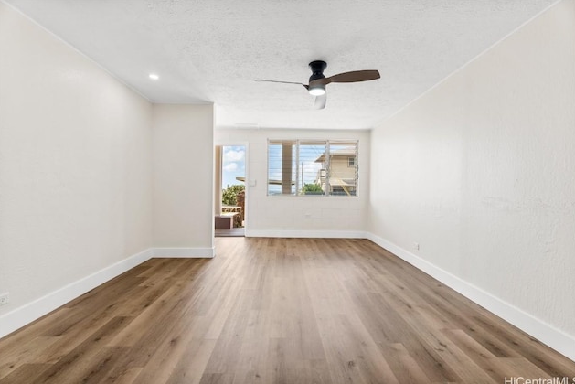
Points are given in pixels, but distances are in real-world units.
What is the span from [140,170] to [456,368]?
4.14 metres

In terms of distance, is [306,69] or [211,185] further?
[211,185]

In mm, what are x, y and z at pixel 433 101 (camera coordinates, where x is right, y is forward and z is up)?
(1916, 3550, 1192)

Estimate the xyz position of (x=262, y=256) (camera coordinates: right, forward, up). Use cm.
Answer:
(-41, 447, -106)

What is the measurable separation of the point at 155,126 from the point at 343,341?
4.03 metres

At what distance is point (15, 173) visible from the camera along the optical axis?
208cm

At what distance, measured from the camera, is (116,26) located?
231 cm

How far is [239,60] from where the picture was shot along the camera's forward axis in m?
2.86

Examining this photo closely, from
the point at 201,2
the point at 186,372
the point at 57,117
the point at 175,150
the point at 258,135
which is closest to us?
the point at 186,372

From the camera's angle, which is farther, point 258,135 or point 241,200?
point 241,200

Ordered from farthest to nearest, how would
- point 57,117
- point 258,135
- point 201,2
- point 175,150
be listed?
point 258,135, point 175,150, point 57,117, point 201,2

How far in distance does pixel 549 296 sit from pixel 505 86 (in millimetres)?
1748

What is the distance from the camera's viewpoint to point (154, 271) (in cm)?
358

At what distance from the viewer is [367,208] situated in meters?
6.37

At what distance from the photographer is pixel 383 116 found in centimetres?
506

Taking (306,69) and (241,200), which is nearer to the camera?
(306,69)

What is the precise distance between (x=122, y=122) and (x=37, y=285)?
2.10 metres

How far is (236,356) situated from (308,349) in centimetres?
48

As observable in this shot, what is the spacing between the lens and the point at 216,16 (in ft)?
7.01

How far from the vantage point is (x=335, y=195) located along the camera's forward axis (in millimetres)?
6459

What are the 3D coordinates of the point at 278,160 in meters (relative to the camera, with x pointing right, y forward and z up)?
(-0.22, 6.48, 0.76)

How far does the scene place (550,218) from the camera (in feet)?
6.46

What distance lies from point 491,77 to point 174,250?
15.0ft
